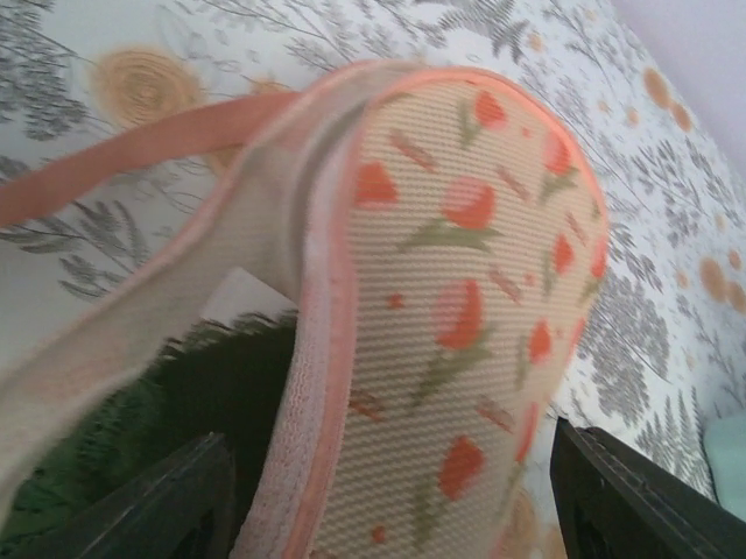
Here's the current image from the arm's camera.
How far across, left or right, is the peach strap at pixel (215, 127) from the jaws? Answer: Should be 3.3 inches left.
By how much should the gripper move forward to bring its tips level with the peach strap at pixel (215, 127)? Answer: The peach strap at pixel (215, 127) is 5.9 inches ahead.
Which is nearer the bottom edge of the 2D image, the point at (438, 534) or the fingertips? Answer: The point at (438, 534) is closer to the bottom edge than the fingertips.
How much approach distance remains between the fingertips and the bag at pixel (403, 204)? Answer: Still 4.4 inches.
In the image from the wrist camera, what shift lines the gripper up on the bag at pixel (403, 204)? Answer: Move the gripper 0.0 inches left and 0.7 inches up.
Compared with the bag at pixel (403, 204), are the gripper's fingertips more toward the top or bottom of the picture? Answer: The gripper's fingertips are closer to the bottom edge than the bag at pixel (403, 204).
